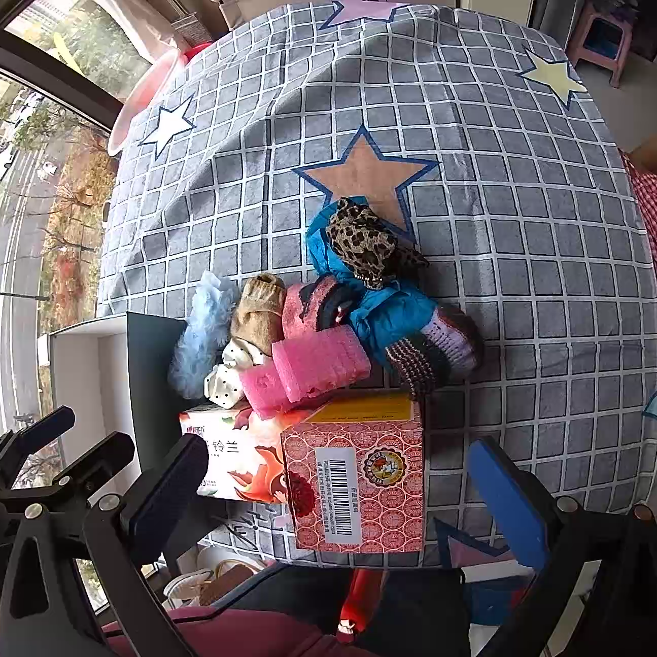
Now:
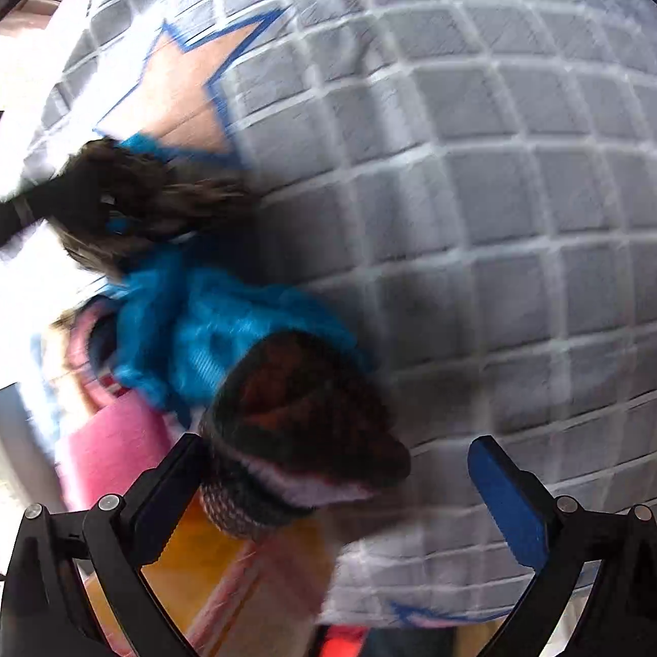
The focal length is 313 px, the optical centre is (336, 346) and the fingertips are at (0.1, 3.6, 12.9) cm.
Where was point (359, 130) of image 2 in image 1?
[467, 240]
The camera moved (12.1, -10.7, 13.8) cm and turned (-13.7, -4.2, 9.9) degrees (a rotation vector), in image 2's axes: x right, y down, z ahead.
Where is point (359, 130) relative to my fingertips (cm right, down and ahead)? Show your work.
In image 1: (467, 240)
Lens distortion: too large to triangulate
Estimated depth ≈ 11.1 cm
Right of the camera ≈ 1.0 cm
Down from the camera ≈ -9.3 cm
Offset = (right, down, depth) - fingertips = (1.0, -9.3, 11.1) - (0.1, 3.6, 12.9) = (0.9, -12.9, -1.8) cm
Would closing now pinch that exact spot? no
